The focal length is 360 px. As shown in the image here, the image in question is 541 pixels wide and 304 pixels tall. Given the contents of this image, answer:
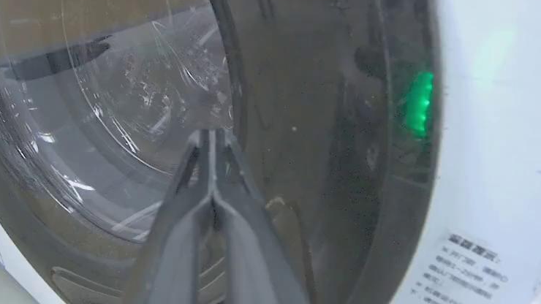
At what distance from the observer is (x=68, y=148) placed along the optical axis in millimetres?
362

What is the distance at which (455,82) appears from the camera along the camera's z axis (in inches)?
6.32

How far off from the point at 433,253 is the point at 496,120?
2.97 inches

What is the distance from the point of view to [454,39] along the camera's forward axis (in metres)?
0.153

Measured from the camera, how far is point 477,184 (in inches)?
6.93

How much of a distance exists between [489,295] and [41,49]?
39.9 centimetres

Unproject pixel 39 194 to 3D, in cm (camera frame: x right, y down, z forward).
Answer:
(-24.5, 4.8, 34.9)

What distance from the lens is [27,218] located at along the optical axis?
0.350m

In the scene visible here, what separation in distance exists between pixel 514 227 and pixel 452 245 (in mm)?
28

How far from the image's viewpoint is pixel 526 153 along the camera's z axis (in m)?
0.163

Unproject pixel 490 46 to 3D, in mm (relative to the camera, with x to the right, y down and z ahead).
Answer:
(85, -42, 150)

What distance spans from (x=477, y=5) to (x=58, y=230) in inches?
15.14

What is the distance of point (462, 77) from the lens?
0.159m

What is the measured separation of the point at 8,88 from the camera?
0.334m

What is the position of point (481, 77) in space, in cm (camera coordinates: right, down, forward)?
(8.4, -3.1, 15.6)

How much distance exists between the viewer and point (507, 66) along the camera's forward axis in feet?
0.496

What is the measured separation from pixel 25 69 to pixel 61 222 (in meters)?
0.166
